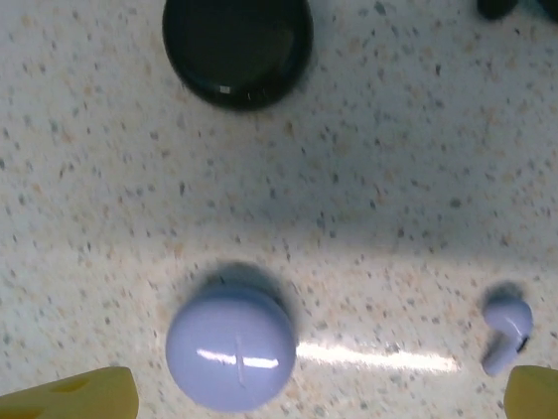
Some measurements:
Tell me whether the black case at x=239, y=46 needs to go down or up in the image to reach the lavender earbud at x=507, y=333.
Down.
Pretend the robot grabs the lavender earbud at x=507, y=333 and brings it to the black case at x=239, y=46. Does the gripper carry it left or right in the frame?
Left.
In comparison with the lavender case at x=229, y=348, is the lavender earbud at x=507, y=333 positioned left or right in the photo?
Right.
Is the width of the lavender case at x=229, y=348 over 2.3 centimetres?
Yes.
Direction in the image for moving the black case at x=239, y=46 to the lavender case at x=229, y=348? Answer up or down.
Down.
